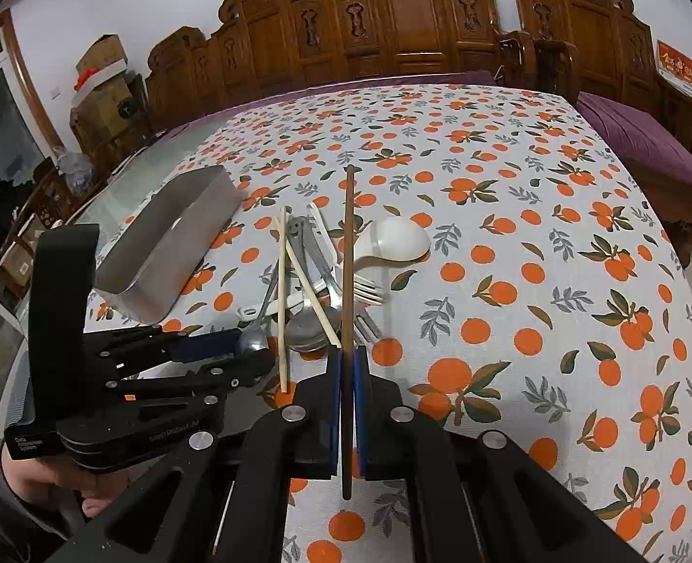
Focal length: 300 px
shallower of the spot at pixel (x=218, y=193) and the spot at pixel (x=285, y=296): spot at pixel (x=285, y=296)
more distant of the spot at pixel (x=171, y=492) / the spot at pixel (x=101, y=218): spot at pixel (x=101, y=218)
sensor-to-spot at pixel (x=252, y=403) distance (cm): 18.8
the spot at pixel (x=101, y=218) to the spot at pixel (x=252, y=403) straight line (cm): 71.3
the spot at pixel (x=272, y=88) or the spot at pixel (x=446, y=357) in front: spot at pixel (x=446, y=357)
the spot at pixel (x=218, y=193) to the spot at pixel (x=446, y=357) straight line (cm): 29.7
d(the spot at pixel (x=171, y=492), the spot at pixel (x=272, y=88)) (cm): 158.6
